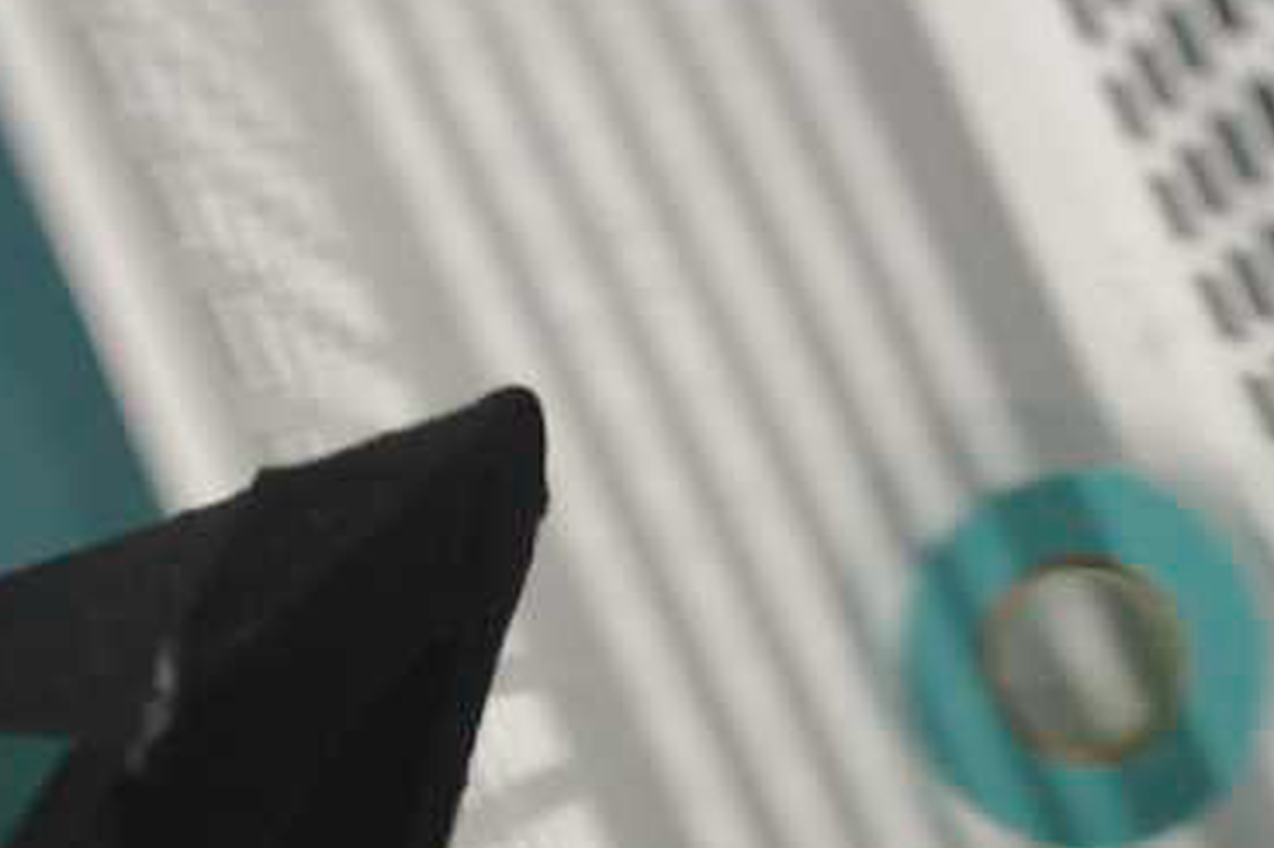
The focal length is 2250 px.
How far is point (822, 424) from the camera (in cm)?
33.1
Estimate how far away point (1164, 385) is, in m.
0.335
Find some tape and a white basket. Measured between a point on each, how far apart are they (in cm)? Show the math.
Tape: pixel (1081, 524), depth ≈ 32.1 cm
White basket: pixel (680, 50), depth ≈ 33.7 cm
Offset across the image ≈ 9.1 cm
Depth offset = 33.7 - 32.1 = 1.6 cm
Total distance = √(offset across the image² + depth offset²) = √(9.1² + 1.6²) = 9.2 cm
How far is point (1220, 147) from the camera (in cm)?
29.4
